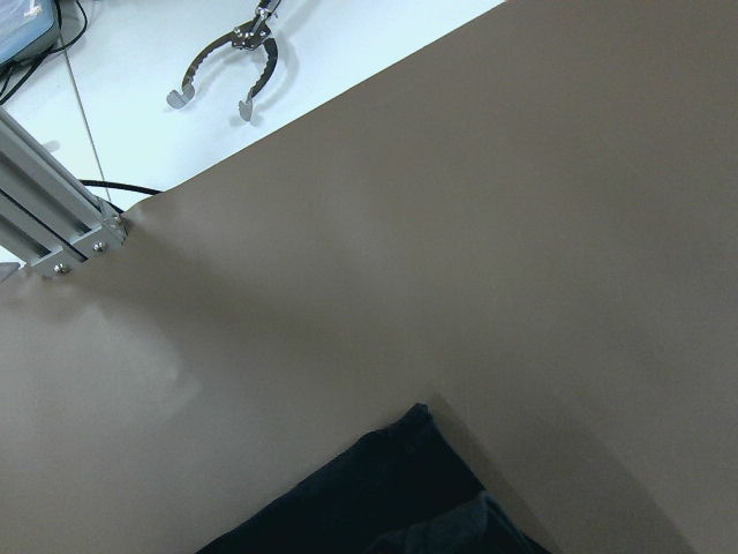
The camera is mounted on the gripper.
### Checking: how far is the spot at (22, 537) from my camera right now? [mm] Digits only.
320

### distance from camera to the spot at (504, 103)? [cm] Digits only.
40.4

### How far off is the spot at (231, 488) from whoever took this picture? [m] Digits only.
0.302

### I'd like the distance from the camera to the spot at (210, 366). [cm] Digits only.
34.5

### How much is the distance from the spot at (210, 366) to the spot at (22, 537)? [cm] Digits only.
14.8

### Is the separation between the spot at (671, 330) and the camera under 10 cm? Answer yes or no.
no

